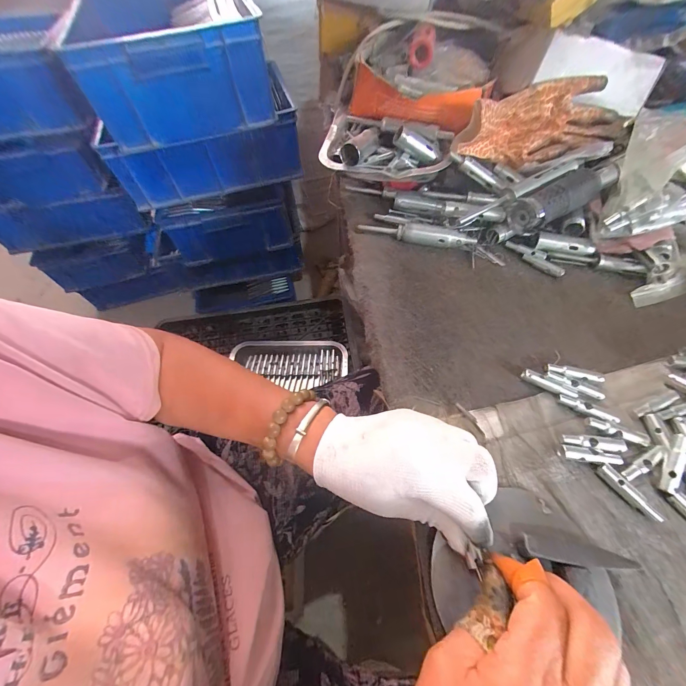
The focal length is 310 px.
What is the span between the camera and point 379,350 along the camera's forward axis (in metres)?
0.337

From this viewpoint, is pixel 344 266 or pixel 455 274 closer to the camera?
pixel 455 274

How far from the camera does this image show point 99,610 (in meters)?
0.186

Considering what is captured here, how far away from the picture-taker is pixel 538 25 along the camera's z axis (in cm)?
40.1

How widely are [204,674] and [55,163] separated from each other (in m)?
1.094

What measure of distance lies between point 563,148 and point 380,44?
0.310 meters

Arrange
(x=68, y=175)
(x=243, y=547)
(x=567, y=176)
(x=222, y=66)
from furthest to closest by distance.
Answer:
(x=68, y=175) → (x=222, y=66) → (x=567, y=176) → (x=243, y=547)

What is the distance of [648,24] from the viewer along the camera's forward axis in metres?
0.367

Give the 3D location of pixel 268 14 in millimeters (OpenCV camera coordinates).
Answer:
(-181, -798, 760)

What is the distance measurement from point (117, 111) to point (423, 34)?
50.6 centimetres

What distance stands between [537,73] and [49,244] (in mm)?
1197

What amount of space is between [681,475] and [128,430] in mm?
472

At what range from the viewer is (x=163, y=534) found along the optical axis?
243 millimetres

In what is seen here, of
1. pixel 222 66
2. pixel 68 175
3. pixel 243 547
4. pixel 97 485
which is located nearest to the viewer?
pixel 97 485

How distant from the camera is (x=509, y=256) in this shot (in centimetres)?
41.5

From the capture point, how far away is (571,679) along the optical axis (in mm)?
151

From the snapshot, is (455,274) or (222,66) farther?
(222,66)

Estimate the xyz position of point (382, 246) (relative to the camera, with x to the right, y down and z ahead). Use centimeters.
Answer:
(5.3, -12.8, 41.6)

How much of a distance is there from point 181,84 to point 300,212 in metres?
0.663

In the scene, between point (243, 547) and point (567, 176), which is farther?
point (567, 176)

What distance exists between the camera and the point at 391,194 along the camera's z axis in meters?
0.461

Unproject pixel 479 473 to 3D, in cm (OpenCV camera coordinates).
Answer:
(9.6, 9.2, 22.0)

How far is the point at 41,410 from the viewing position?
0.204 meters
